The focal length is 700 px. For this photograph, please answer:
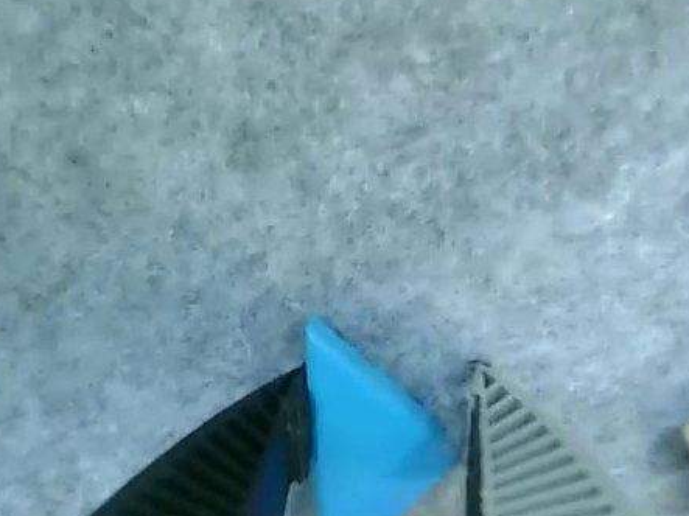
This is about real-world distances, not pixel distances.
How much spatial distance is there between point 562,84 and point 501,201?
2.1 centimetres

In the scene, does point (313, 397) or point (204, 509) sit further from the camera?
point (313, 397)

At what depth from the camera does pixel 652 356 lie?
0.13 m

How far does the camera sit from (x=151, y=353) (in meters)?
0.14

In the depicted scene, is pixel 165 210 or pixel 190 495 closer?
pixel 190 495

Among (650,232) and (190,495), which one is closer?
(190,495)

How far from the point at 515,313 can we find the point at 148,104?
0.245 feet

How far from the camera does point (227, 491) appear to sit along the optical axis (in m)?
0.10

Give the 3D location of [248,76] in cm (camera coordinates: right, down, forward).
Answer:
(-1.6, -3.1, 12.0)

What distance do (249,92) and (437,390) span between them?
65 mm

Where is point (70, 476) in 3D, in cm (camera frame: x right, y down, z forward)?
(-5.6, 4.5, 14.4)

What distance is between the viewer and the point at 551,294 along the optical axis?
4.95 inches

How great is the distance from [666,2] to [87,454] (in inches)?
5.26

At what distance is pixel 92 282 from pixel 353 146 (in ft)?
0.18

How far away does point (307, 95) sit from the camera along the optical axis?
120mm

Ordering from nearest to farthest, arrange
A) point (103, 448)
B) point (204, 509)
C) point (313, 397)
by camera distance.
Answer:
point (204, 509) < point (313, 397) < point (103, 448)

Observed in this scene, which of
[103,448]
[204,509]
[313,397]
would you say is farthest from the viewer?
[103,448]

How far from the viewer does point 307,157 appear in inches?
4.83

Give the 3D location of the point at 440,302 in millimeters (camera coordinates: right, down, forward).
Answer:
(18, 8, 128)

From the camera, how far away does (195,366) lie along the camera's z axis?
13.5 centimetres

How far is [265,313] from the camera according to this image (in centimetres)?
13.1

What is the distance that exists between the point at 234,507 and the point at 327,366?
0.099ft

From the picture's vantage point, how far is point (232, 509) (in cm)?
9.4
